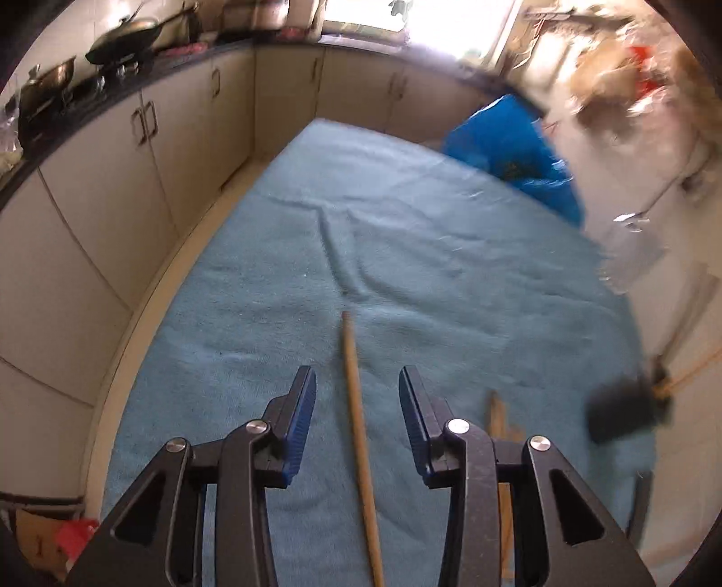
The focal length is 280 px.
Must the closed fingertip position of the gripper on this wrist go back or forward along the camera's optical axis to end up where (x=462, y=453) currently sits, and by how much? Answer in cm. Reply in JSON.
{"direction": "back", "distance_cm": 6.5}

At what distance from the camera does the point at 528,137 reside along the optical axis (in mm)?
538

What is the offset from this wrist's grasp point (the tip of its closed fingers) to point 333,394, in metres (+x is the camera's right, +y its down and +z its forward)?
(-0.017, 0.030, 0.057)

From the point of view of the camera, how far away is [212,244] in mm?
227

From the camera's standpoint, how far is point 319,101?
43.58 inches

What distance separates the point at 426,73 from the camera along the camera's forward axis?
2.953ft

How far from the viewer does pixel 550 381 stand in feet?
0.76

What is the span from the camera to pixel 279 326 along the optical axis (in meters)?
0.20

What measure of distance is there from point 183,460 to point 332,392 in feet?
0.44

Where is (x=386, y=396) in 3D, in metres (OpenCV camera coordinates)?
(0.020, 0.069, 0.195)

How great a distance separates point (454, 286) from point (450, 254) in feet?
0.14

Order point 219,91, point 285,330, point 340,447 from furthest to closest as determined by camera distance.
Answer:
point 219,91 > point 285,330 > point 340,447

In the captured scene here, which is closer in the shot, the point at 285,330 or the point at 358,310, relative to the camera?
the point at 285,330

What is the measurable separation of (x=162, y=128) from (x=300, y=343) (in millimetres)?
966

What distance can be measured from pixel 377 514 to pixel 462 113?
1.45 m

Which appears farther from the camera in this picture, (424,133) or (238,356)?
(424,133)

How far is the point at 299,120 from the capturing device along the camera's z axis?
1212 mm

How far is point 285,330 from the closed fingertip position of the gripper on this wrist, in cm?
9.3

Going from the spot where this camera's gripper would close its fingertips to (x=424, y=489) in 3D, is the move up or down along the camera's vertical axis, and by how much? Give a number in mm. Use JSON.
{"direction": "down", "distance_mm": 100}

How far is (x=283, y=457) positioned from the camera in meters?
0.07

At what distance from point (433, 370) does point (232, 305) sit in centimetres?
16.9

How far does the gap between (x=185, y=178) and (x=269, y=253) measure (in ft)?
3.34

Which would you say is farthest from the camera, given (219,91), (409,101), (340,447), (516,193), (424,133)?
(424,133)

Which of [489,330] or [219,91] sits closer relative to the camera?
[489,330]

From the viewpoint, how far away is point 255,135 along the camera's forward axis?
130.8cm

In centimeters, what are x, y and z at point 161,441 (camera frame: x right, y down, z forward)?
(-13.5, 9.5, 13.7)

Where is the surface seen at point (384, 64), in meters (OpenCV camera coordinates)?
(0.117, -1.064, 0.900)
